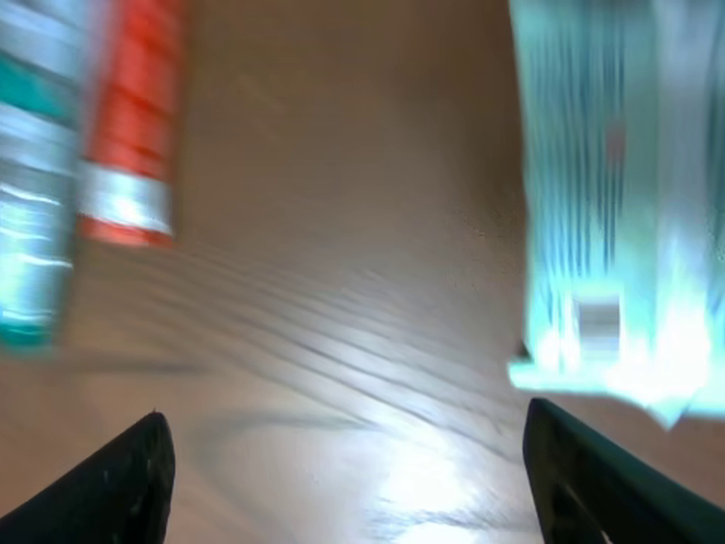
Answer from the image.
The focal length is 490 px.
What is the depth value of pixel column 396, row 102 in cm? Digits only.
19
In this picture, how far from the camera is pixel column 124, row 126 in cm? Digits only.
22
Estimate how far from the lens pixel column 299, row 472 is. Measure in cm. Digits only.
23
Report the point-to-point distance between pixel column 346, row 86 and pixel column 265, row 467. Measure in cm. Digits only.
18
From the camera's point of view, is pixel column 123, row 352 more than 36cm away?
No
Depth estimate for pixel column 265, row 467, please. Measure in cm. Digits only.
23
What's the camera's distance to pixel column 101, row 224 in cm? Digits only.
24
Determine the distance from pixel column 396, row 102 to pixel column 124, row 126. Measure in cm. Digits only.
13
